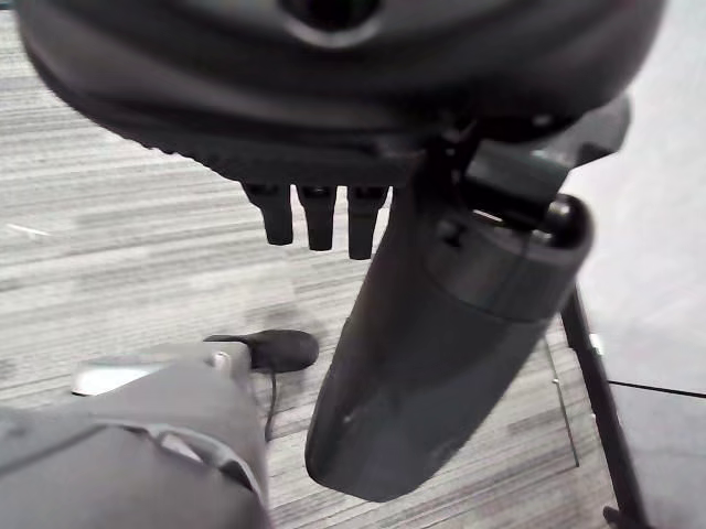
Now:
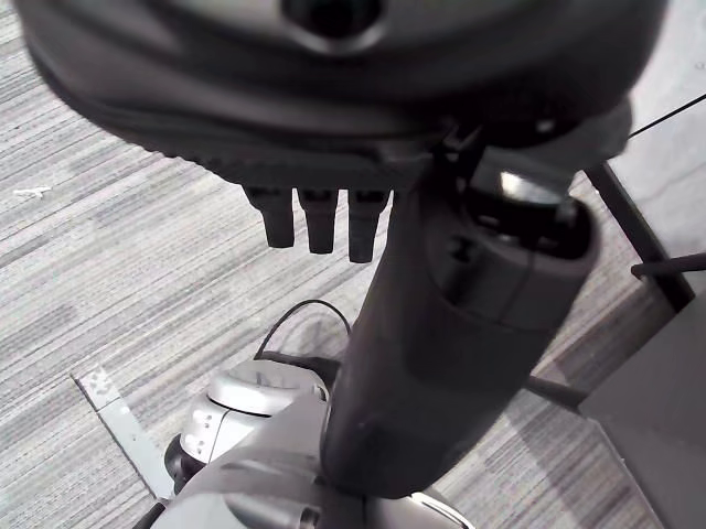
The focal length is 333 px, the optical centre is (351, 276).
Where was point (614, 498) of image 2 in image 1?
out of view
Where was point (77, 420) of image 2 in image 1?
out of view
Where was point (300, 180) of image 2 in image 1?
on the gripper
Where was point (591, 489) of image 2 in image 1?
out of view
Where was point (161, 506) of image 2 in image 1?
out of view
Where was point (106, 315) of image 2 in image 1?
out of view
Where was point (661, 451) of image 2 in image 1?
out of view
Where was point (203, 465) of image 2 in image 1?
out of view
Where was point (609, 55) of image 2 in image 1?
on the gripper
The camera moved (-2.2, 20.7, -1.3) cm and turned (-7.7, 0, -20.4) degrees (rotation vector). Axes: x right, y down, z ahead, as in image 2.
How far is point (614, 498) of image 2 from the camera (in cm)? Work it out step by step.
Same point in image 1: out of view, so can't triangulate
Depth ≈ 53.2 cm
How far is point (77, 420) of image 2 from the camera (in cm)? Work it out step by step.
Same point in image 1: out of view, so can't triangulate
Depth ≈ 35.1 cm
